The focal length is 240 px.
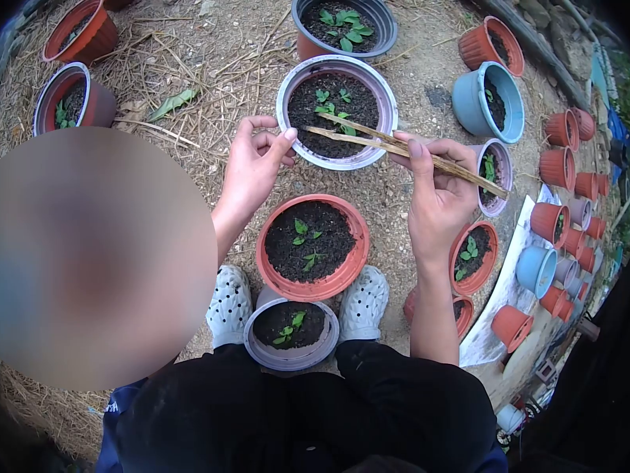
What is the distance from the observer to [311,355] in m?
0.45

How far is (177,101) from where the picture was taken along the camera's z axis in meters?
0.36

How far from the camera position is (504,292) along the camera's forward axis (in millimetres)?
719

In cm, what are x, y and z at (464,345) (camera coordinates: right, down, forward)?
(58.5, 41.5, 74.1)

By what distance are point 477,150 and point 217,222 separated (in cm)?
48.6

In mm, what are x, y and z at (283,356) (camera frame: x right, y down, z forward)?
(-64, 244, 451)

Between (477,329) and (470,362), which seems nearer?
(477,329)

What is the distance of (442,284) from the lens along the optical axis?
268 millimetres

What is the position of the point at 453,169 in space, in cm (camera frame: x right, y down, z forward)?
(12.8, -6.3, 19.2)

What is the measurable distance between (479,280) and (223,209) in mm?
595

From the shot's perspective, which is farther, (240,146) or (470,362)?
(470,362)

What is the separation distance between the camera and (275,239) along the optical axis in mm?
384

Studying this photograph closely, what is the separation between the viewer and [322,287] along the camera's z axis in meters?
0.41

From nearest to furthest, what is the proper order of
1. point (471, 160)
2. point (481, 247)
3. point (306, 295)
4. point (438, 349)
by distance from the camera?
point (471, 160) < point (438, 349) < point (306, 295) < point (481, 247)

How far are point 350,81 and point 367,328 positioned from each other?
0.48m

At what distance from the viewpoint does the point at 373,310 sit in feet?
1.74

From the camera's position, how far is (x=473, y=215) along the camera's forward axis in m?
0.61

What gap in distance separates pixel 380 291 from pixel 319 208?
0.27 meters

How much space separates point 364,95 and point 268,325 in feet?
1.46

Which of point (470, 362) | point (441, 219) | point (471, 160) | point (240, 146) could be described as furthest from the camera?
point (470, 362)

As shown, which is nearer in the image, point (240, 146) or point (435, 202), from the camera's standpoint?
point (435, 202)

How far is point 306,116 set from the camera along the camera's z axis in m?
0.33

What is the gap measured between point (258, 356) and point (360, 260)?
0.26 m
